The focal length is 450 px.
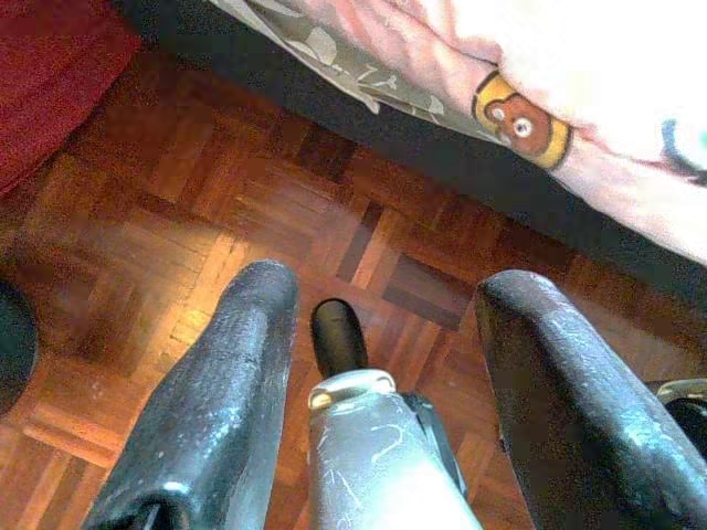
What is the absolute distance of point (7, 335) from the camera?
1.819ft

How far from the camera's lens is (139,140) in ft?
2.163

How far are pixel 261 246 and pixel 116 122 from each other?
0.283m

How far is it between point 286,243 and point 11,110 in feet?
1.210

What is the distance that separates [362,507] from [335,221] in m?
0.536

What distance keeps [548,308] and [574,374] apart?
1.6 cm

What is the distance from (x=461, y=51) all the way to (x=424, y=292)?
17.82 inches

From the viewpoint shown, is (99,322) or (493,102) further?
(99,322)

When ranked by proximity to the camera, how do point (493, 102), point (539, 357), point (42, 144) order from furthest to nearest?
point (42, 144) > point (493, 102) > point (539, 357)

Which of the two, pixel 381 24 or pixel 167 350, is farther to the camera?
pixel 167 350

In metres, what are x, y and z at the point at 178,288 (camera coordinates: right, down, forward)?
(-0.261, 0.037, 0.660)

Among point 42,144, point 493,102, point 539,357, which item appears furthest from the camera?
point 42,144

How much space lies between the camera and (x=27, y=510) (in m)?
0.631

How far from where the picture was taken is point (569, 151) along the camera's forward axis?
11.76 inches

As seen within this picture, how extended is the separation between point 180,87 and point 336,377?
55.7 centimetres

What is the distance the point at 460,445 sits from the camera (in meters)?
0.685

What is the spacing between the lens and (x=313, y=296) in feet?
2.223

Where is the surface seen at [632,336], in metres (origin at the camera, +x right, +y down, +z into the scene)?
(0.455, 0.118, 0.712)

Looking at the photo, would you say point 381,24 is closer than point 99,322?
Yes

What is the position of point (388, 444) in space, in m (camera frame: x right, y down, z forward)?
(0.016, 0.085, 0.206)

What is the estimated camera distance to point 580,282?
2.319ft

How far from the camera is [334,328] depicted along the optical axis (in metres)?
0.641

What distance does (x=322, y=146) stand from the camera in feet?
2.233
